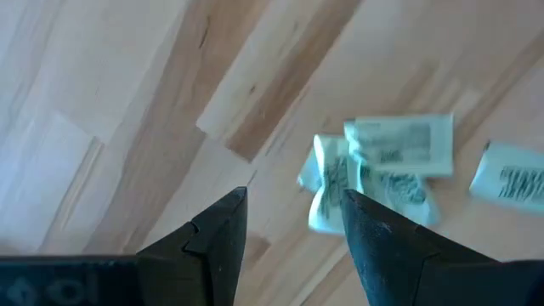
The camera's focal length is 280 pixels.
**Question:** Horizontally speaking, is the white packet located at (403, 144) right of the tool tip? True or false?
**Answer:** True

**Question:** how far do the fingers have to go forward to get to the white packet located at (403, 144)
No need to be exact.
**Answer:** 6 centimeters along the approach axis.

